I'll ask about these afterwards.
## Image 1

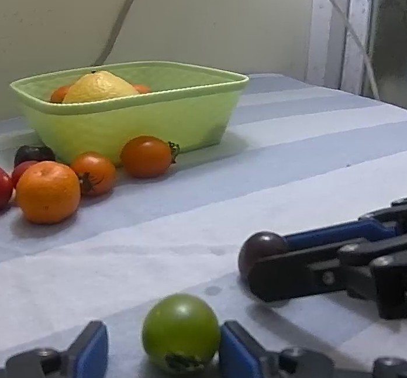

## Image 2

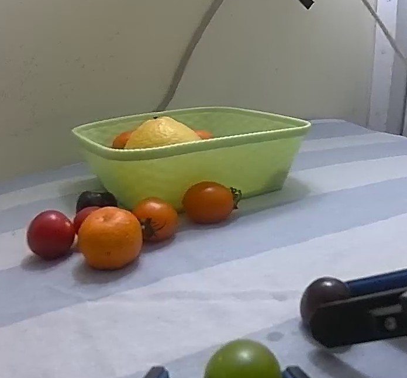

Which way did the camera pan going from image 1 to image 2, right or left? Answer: left
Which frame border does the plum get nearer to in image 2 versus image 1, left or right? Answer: right
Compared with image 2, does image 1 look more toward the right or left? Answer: right
